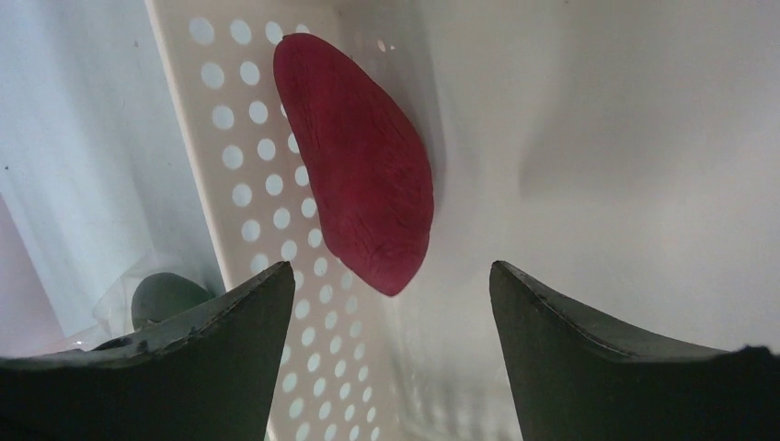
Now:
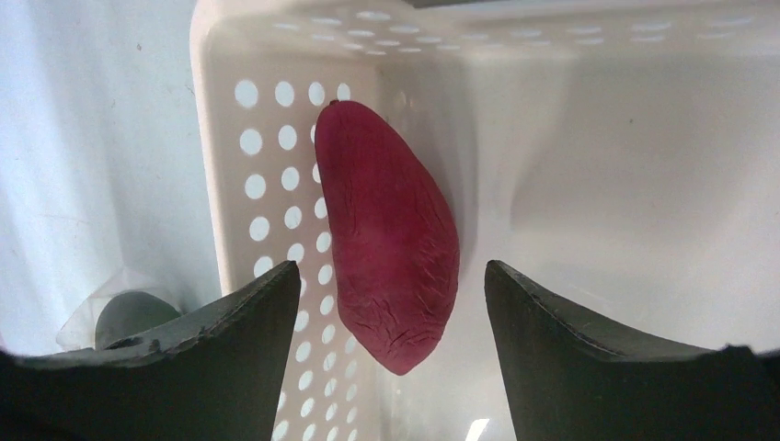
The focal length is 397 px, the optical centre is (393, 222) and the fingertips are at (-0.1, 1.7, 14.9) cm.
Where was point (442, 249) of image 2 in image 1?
[406, 161]
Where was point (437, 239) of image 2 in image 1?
[399, 151]
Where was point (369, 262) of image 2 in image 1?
[336, 180]
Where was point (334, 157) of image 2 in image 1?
[290, 85]
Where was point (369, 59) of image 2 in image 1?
[325, 2]
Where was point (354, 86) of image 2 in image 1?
[313, 27]
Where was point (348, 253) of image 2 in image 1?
[318, 175]
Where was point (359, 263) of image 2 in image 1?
[328, 183]
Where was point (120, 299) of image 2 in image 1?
[151, 278]
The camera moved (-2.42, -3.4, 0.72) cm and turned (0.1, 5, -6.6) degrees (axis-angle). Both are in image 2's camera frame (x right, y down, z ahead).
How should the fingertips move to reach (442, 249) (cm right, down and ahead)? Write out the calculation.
Match in image 1: (406, 161)
Lens distortion: small
Corrected for the turn = (406, 161) rotated by (-0.1, -5, 6.6) degrees = (378, 162)
Shift in y = 162 − 249 = -87 px
Pixels from centre = 162 − 222 = -60 px
Depth = (focal length × move down − pixels from centre × move ahead) ÷ shift = (397 × (-3.4) − (-60) × 0.72) ÷ (-87) = (-1349.8 − (-43.2)) ÷ (-87) = -1306.6 ÷ (-87) = 15.0 cm
Right of the camera = (x − centre x) × depth ÷ focal length = (442 − 393) × 15.0 ÷ 397 = 1.9 cm
Down from the camera = (y − centre y) × depth ÷ focal length = (249 − 222) × 15.0 ÷ 397 = 1.0 cm
Offset = (right, down, depth) − fingertips = (1.9, 1.0, 15.0) − (-0.1, 1.7, 14.9) = (2.0, -0.7, 0.1) cm
Would closing now pinch that exact spot? maybe
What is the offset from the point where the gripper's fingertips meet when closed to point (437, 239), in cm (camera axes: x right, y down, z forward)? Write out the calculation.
Match in image 1: (399, 151)
Lens distortion: small
Corrected for the turn = (399, 151) rotated by (-0.1, -5, 6.6) degrees = (372, 151)
Shift in y = 151 − 239 = -88 px
Pixels from centre = 151 − 222 = -71 px
Depth = (focal length × move down − pixels from centre × move ahead) ÷ shift = (397 × (-3.4) − (-71) × 0.72) ÷ (-88) = (-1349.8 − (-51.12)) ÷ (-88) = -1298.68 ÷ (-88) = 14.8 cm
Right of the camera = (x − centre x) × depth ÷ focal length = (437 − 393) × 14.8 ÷ 397 = 1.6 cm
Down from the camera = (y − centre y) × depth ÷ focal length = (239 − 222) × 14.8 ÷ 397 = 0.6 cm
Offset = (right, down, depth) − fingertips = (1.6, 0.6, 14.8) − (-0.1, 1.7, 14.9) = (1.7, -1.1, -0.1) cm
Would closing now pinch that exact spot? maybe
